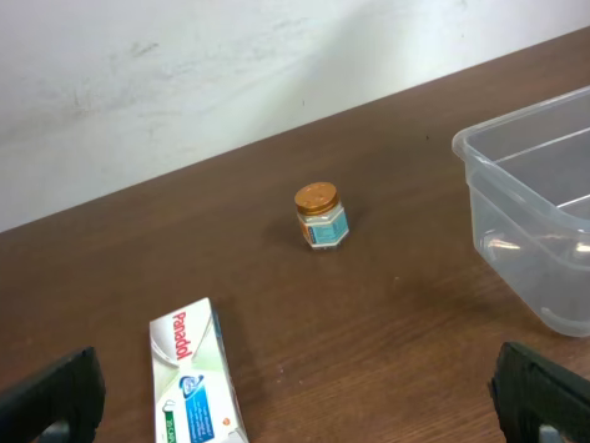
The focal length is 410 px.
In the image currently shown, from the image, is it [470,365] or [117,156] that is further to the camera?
[117,156]

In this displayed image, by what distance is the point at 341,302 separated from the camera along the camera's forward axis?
12.76 inches

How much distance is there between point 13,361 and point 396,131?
489 mm

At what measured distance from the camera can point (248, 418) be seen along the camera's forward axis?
0.265 meters

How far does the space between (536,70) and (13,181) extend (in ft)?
2.499

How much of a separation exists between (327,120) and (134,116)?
27.9 cm

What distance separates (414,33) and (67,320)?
58.3cm

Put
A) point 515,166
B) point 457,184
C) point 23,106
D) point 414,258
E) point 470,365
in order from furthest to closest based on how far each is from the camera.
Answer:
point 23,106 → point 457,184 → point 414,258 → point 515,166 → point 470,365

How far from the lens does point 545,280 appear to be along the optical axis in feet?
0.769

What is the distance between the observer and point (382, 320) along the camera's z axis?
0.299m

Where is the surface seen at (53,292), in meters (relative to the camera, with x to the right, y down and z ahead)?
(-0.264, 0.078, 0.443)

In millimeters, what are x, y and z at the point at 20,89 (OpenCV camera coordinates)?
(-353, -170, 523)

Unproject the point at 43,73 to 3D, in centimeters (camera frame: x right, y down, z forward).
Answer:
(-32.2, -19.0, 51.9)

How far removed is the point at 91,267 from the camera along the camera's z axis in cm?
46.5

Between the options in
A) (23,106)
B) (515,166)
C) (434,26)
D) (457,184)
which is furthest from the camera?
(434,26)

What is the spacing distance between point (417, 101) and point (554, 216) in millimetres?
425

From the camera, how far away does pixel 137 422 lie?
0.285 m

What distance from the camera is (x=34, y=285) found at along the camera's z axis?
0.465 metres

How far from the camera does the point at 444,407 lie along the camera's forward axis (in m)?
0.237

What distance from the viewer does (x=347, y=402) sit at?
0.256 m

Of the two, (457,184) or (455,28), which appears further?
(455,28)

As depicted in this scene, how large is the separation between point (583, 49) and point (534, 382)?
69.0cm

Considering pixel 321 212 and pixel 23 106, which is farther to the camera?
pixel 23 106
